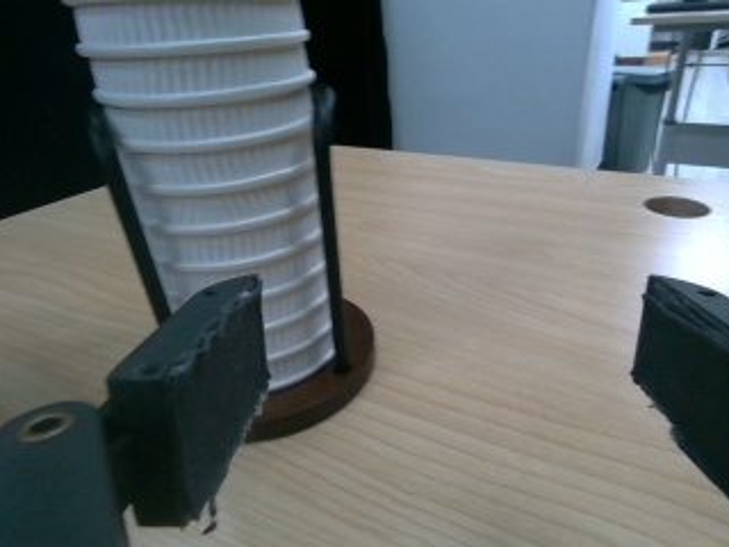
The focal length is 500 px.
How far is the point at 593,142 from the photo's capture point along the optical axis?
1.928 m

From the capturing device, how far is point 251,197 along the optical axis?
0.591 ft

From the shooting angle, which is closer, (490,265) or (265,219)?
(265,219)

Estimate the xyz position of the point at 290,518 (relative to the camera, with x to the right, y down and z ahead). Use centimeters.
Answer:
(-2.6, 8.6, 17.6)

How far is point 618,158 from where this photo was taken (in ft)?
7.354

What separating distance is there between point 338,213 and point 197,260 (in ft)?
0.836

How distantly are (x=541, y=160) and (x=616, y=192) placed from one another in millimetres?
1430

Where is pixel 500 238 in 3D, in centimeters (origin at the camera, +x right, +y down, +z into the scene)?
(10.1, -2.6, 36.2)

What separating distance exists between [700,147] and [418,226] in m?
1.542

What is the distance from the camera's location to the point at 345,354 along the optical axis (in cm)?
22.2

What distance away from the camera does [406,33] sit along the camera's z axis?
1829mm

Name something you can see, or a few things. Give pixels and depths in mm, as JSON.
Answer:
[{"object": "cups", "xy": [208, 172], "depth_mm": 172}]

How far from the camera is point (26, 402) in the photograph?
24.7 centimetres

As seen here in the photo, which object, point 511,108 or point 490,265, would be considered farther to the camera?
point 511,108

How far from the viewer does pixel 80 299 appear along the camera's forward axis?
0.334 m

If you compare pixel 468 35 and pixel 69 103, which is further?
pixel 468 35

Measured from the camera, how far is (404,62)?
1.880 m

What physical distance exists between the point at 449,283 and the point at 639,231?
161 mm
